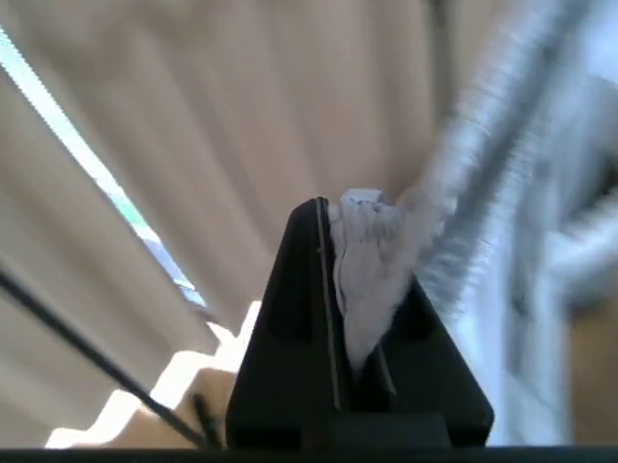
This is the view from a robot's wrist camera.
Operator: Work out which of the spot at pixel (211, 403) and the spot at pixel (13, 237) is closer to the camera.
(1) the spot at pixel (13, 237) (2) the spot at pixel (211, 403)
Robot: (1) the spot at pixel (13, 237)
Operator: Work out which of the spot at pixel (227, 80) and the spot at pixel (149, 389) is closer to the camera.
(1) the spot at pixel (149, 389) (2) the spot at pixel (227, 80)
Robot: (2) the spot at pixel (227, 80)
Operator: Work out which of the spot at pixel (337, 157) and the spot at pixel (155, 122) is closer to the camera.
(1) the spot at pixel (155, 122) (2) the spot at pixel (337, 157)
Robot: (1) the spot at pixel (155, 122)
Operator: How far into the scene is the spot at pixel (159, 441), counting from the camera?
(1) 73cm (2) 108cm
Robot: (2) 108cm
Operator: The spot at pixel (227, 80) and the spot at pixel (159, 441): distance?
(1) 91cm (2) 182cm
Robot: (1) 91cm
